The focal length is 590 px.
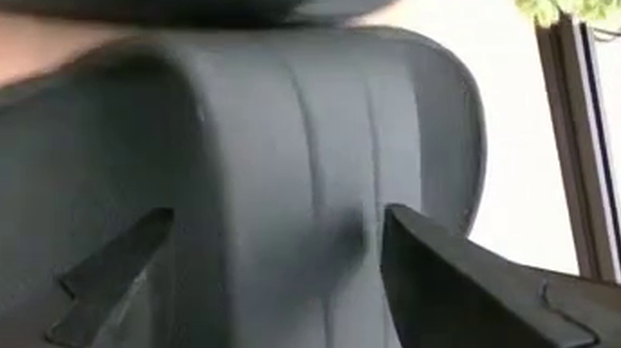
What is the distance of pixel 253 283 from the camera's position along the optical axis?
0.088m

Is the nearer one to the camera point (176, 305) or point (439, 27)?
point (176, 305)

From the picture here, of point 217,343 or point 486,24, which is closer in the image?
point 217,343

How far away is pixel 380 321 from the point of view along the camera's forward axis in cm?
12.0

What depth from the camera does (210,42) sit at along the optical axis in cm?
9.0

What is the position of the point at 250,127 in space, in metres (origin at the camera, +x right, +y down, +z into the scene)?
(-0.009, -0.007, 0.088)

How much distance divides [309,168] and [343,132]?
12mm

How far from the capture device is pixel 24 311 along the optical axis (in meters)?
0.062

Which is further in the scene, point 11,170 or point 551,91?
point 551,91

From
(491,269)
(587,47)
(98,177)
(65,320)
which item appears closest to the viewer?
(65,320)

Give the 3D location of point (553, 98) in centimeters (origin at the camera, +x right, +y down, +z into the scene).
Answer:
(12.8, -4.2, 33.4)

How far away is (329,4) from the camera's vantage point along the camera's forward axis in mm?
140

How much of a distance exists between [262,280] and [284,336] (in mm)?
11

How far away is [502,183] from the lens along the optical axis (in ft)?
1.033

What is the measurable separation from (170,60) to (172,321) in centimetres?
4.3

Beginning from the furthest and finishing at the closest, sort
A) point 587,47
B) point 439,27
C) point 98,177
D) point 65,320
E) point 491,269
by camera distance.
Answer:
point 587,47
point 439,27
point 98,177
point 491,269
point 65,320

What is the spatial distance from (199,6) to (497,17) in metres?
0.225

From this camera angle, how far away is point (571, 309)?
73mm

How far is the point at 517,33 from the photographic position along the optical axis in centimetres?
31.1

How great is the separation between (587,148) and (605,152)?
13mm

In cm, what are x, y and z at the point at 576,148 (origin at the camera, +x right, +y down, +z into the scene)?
(14.4, -1.5, 34.6)

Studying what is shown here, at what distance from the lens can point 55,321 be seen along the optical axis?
0.061 metres
